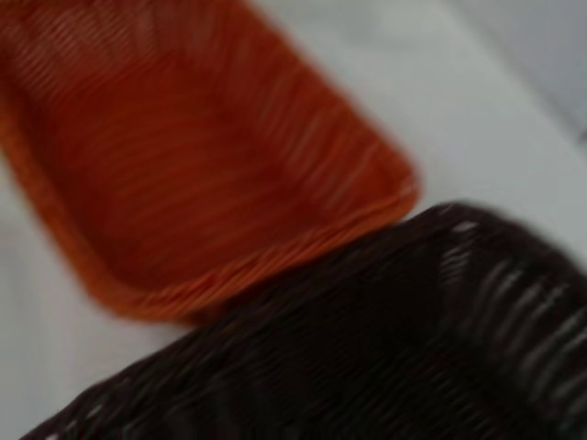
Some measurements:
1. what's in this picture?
A blurry close view of two empty-looking woven baskets, one orange and one dark brown or black, on a whitish surface.
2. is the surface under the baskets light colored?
Yes, it's a whitish surface.
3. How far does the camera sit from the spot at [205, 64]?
roughly 514 millimetres
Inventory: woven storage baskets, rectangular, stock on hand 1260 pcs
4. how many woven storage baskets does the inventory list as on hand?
The inventory lists 1260 pcs on hand.
